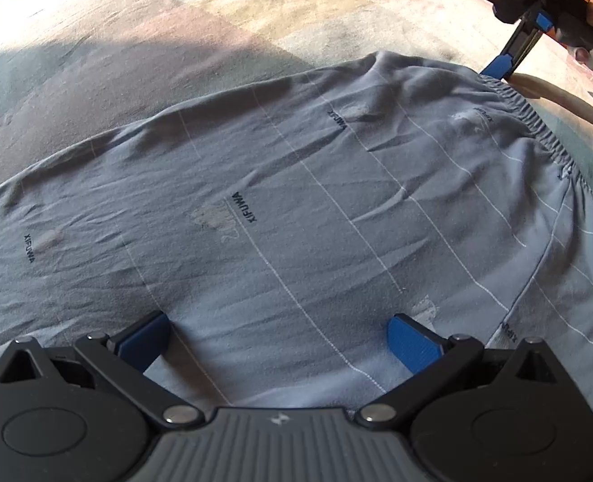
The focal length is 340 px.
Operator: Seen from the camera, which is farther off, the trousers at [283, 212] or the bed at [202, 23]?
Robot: the bed
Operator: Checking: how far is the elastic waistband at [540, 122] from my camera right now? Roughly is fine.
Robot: 8 inches
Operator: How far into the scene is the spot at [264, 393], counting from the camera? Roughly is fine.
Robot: 5 inches
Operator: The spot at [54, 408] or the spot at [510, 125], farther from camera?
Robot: the spot at [510, 125]
